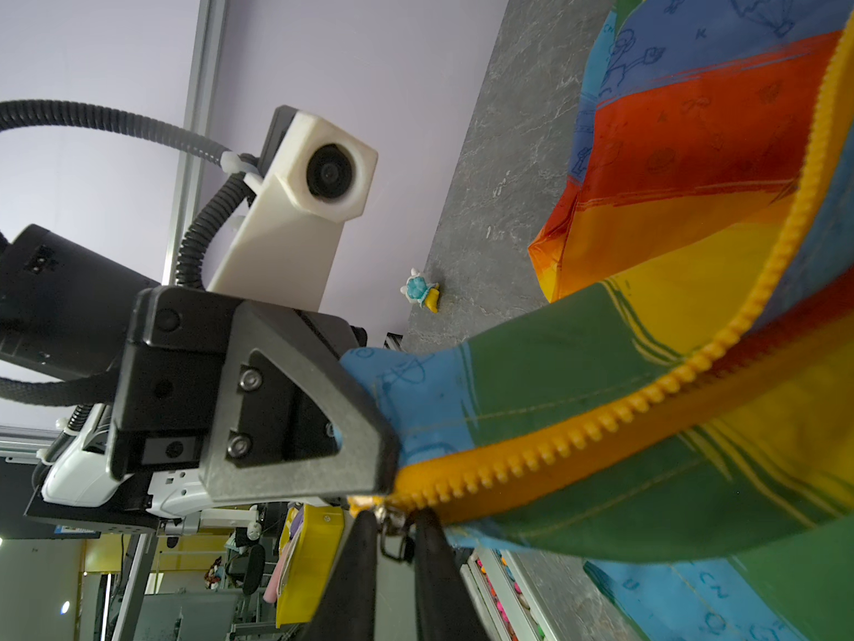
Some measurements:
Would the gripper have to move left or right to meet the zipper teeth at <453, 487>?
right
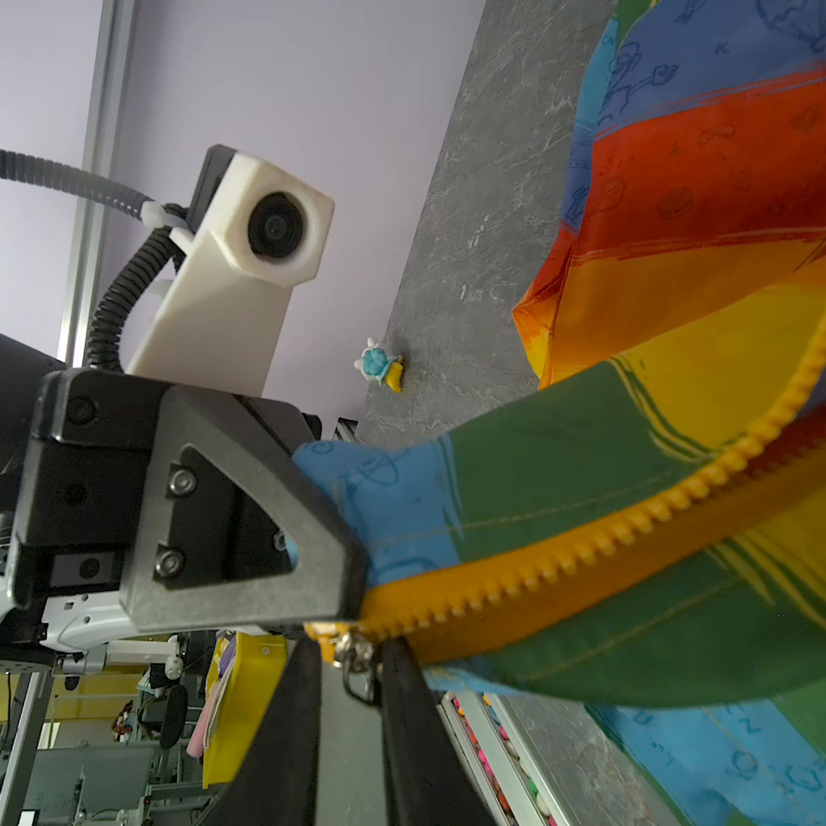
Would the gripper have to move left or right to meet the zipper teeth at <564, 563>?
right
